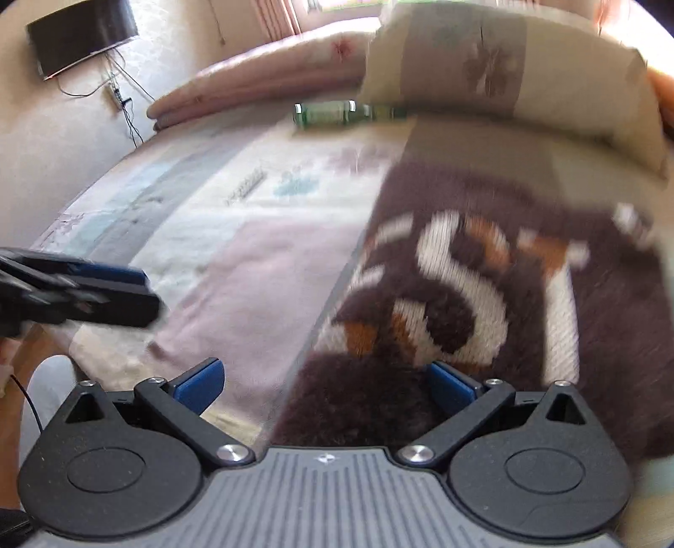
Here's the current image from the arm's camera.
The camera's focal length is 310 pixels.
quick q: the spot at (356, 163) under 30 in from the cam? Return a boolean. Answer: True
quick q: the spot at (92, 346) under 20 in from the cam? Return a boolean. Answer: True
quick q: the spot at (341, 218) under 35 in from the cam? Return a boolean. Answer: True
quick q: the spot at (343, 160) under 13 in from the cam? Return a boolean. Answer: False
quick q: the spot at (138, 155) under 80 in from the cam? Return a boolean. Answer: True
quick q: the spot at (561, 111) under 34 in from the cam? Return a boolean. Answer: True
